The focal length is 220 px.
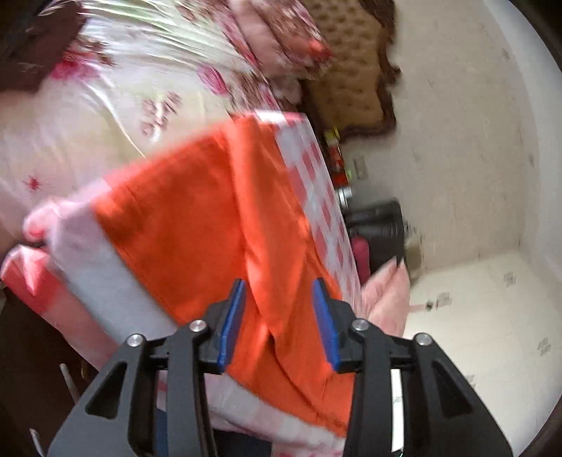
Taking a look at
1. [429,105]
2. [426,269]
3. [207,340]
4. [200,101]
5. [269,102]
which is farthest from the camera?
[426,269]

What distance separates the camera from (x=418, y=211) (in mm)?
1462

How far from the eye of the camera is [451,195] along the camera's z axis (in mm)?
1304

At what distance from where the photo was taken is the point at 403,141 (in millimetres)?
1290

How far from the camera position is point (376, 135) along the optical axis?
1.310 meters

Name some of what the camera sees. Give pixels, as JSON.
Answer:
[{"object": "orange pants", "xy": [196, 218]}]

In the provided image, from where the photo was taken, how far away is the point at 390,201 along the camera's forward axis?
1427 mm

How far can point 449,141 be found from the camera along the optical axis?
44.94 inches

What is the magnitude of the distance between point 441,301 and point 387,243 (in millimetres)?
752

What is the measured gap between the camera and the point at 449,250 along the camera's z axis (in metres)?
1.475

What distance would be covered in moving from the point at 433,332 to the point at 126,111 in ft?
6.052

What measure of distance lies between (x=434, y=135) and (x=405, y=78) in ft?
1.529

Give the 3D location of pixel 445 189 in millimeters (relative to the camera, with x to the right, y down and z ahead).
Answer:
(1293, -338, 1305)

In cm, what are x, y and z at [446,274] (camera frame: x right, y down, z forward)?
(152.8, 37.9, 153.9)

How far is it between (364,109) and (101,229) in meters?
1.554

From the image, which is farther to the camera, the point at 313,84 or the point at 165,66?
the point at 313,84

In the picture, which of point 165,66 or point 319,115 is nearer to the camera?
point 165,66

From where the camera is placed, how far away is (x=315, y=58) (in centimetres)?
85.5
